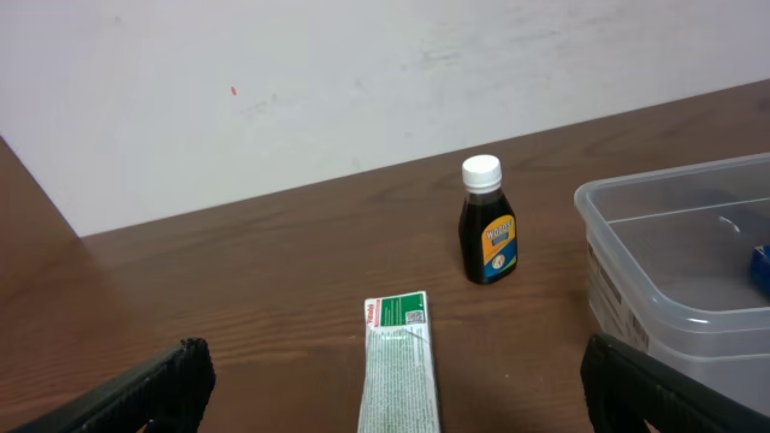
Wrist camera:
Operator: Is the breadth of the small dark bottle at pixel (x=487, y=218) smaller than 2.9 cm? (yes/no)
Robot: No.
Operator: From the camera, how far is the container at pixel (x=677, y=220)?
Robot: 27.8 cm.
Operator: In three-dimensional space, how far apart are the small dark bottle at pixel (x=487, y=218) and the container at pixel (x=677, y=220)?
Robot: 13.3 cm.
